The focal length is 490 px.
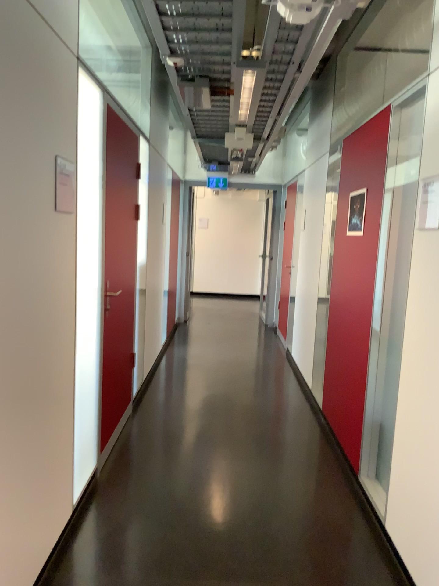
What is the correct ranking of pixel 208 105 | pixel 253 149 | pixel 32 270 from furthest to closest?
pixel 253 149
pixel 208 105
pixel 32 270

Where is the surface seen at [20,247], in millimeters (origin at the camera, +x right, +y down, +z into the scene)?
(-651, -143, 1581)

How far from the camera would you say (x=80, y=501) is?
2.50 metres

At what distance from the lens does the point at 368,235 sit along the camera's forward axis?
9.49 feet

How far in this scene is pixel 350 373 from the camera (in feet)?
10.2

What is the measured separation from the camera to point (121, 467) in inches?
117

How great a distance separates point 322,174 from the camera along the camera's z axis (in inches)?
176

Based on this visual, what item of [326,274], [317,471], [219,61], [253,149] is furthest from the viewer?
[253,149]

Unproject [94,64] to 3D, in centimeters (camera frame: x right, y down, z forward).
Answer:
(-97, -173, 371)

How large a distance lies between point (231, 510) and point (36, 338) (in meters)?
1.44

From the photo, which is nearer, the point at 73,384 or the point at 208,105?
the point at 73,384

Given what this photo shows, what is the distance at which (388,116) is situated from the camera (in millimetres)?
2756

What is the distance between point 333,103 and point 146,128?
173 centimetres

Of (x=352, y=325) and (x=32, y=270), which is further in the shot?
(x=352, y=325)

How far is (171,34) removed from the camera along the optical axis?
2182 mm

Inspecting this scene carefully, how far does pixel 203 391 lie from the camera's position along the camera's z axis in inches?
173

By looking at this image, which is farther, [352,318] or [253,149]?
[253,149]

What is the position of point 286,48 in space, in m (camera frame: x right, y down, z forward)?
(0.30, -1.12, 2.23)

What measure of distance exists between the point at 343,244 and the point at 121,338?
5.53 ft

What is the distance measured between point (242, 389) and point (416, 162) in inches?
110

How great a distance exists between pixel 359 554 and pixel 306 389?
2.35 meters

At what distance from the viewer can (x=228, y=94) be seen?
121 inches

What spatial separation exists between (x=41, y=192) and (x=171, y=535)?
1672mm
